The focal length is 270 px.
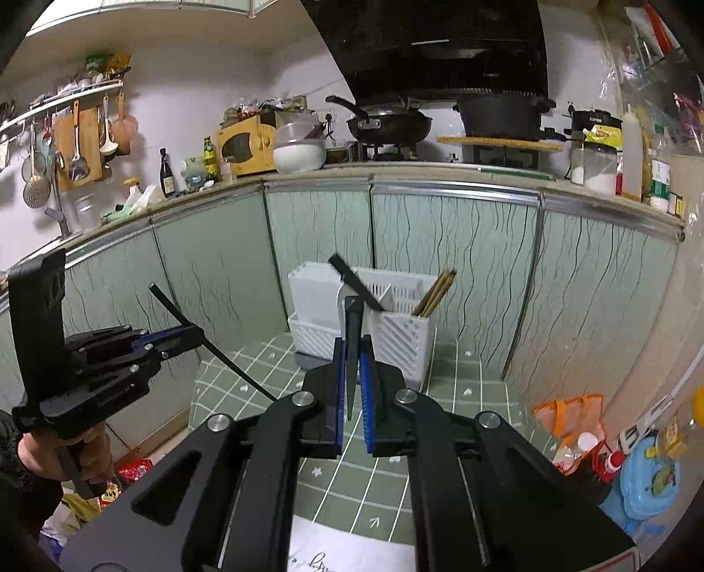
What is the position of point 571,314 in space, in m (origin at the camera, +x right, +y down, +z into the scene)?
(0.554, 0.082, 0.503)

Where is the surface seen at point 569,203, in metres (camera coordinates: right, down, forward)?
(0.477, -0.169, 0.425)

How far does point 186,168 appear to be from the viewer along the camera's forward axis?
1.097m

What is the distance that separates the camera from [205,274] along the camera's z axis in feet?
2.680

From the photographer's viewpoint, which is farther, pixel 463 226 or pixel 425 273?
pixel 425 273

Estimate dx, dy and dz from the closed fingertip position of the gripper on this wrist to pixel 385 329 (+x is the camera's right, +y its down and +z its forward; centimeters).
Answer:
(5.0, 3.2, 24.8)

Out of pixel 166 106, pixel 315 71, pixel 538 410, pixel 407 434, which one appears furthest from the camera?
pixel 315 71

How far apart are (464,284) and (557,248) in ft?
0.882

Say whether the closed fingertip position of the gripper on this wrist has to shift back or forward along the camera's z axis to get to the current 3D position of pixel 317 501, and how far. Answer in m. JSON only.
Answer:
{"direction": "forward", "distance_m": 0.133}

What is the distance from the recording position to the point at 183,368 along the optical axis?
775mm

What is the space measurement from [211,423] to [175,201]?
0.826 meters

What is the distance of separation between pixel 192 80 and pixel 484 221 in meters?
1.541

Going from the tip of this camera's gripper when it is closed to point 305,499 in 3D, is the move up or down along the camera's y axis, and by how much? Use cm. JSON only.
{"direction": "down", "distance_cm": 24.9}

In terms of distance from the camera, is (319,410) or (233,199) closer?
(319,410)

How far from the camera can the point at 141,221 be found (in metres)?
0.588

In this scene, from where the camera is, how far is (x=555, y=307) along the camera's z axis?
52.5 centimetres

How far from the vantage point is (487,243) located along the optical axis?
1.942 feet

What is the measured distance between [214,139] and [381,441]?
1.591 meters

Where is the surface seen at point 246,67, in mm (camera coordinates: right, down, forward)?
(-636, -1317, 1189)

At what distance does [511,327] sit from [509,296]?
0.095 metres

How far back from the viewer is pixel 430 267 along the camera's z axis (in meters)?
0.711

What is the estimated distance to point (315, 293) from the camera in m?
0.432

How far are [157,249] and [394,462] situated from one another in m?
0.794

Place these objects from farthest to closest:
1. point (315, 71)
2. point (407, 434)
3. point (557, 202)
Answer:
point (315, 71)
point (557, 202)
point (407, 434)

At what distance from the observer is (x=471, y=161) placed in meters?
0.799

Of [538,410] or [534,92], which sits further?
[534,92]

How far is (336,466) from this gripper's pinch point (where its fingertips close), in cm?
28.7
